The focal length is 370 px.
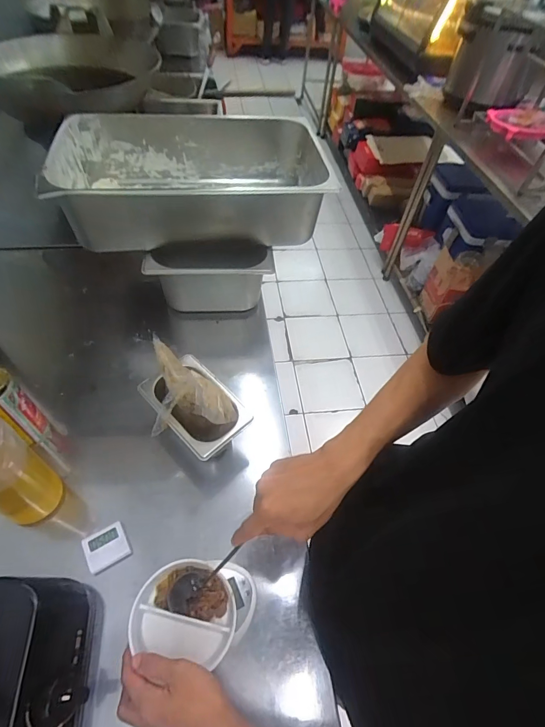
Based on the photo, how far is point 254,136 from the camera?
0.93 metres

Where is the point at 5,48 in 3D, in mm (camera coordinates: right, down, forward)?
(-802, -946, 1125)

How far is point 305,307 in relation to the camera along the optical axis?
2.15 metres

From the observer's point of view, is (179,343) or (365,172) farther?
(365,172)

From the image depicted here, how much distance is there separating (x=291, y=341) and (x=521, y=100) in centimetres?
146.2

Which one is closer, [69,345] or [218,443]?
[218,443]

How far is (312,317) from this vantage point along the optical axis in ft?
6.96

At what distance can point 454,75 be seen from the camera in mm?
1715

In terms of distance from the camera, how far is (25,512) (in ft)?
1.84

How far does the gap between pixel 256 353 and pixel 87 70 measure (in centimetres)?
118.8

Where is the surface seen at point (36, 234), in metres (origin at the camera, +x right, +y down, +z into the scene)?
(-0.791, -0.432, 1.251)

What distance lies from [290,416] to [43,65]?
5.167ft

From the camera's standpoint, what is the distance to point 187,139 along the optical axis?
85.6 centimetres

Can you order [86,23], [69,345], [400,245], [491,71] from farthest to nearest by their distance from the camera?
[400,245], [491,71], [86,23], [69,345]

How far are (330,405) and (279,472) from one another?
5.579 feet

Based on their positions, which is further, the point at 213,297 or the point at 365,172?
the point at 365,172

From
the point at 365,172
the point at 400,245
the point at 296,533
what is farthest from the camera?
the point at 365,172

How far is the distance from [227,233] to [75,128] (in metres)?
0.42

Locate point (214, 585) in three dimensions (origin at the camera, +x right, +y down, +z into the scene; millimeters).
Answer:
(-77, 294, 496)

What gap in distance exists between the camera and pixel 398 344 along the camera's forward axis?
7.347ft

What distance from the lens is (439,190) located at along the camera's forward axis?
6.941ft

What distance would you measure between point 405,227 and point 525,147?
1.982ft

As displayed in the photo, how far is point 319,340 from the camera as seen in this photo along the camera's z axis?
201.9cm
